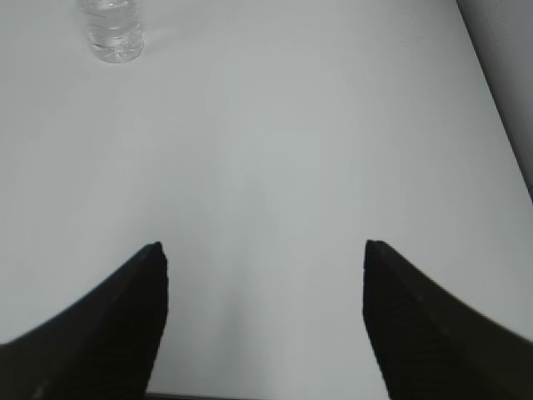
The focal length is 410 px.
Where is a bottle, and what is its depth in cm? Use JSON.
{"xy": [113, 20], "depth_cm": 44.8}
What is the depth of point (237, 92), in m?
0.482
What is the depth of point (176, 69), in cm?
49.5
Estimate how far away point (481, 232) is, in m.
0.402
